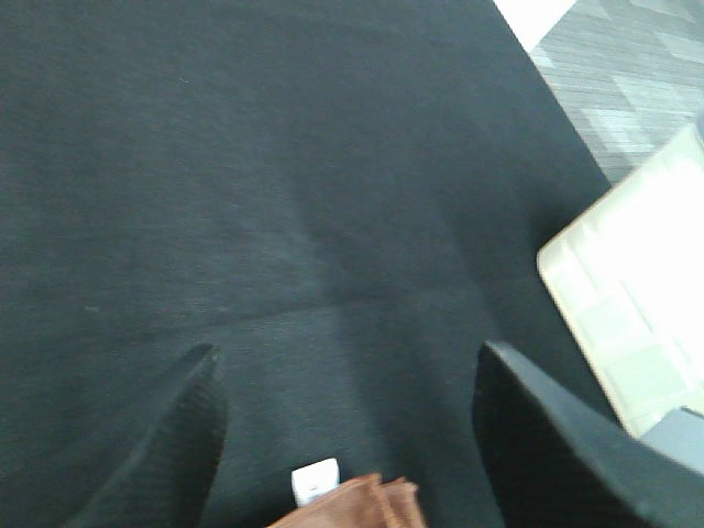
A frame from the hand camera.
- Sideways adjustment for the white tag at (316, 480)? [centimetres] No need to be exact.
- left 2 cm
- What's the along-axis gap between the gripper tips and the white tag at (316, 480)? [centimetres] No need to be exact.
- 16 cm
